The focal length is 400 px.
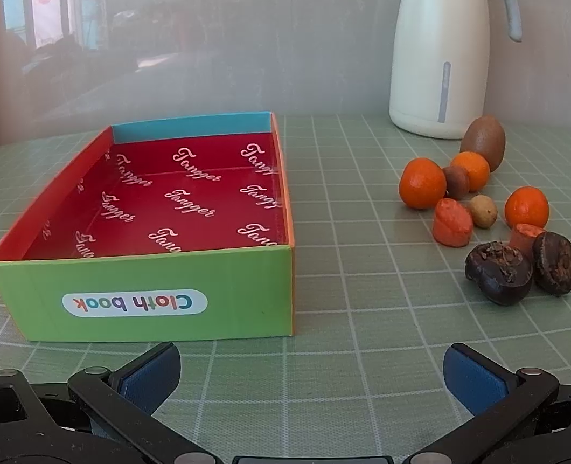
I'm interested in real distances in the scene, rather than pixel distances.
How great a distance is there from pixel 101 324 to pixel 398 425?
0.505ft

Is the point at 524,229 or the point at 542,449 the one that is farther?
the point at 524,229

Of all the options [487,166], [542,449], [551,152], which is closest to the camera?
[542,449]

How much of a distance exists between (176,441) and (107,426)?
0.017m

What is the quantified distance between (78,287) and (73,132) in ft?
1.745

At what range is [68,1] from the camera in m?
0.492

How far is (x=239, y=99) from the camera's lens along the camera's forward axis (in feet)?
1.905

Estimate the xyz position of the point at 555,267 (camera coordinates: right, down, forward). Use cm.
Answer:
(16.9, 2.1, 21.2)

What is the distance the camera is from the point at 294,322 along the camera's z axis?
0.217m

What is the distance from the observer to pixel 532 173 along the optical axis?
390 millimetres

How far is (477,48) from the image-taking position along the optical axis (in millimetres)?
419

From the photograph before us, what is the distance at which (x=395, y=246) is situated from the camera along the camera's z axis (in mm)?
278

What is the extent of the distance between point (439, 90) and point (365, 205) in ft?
0.720

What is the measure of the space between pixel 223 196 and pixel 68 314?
186 millimetres

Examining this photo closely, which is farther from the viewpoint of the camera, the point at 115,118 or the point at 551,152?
the point at 115,118

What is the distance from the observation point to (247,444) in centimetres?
15.1

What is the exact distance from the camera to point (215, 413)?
0.542 feet

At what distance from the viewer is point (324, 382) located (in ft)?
0.590

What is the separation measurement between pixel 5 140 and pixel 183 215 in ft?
1.780

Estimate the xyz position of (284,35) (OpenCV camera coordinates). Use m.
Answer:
(-0.005, -0.283, 0.533)

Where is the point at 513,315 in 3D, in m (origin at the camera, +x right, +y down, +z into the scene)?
(0.136, 0.049, 0.210)

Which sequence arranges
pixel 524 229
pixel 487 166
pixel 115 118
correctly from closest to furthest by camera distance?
1. pixel 524 229
2. pixel 487 166
3. pixel 115 118

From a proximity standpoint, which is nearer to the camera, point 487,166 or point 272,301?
point 272,301
